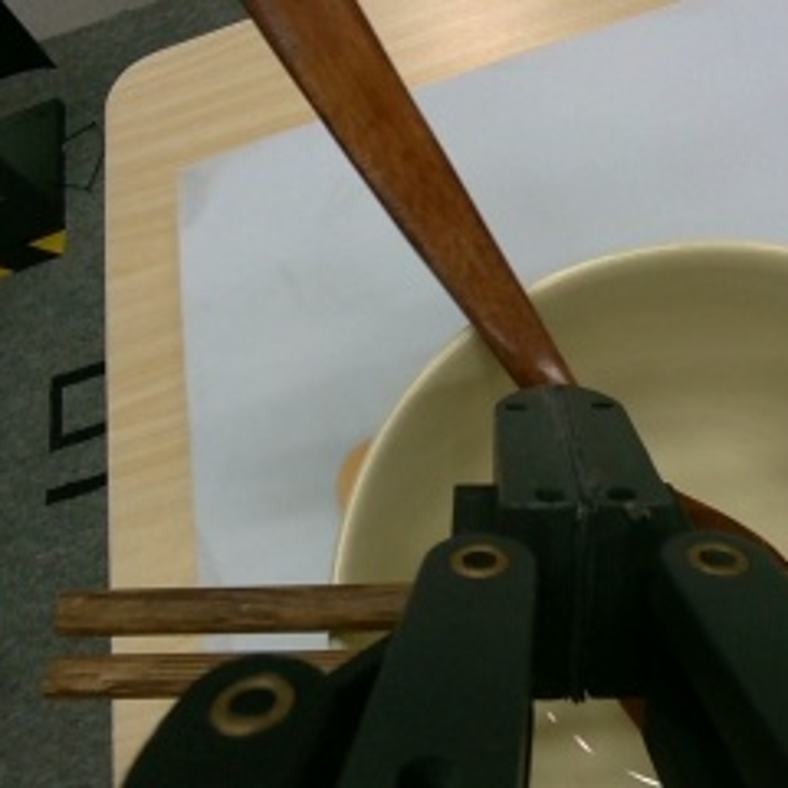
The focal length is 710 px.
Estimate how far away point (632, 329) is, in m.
0.140
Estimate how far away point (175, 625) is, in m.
0.086
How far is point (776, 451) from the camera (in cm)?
15.5
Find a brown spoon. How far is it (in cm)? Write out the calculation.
Position in the image: (320, 34)
Endpoints: (386, 207), (449, 165)
Apparent span = sqrt((449 - 386)^2 + (207 - 165)^2) = 76 px
Actual span: about 1.3 cm
Distance = focal length * actual span / apparent span = 710 * 1.3 / 76 = 12.1 cm
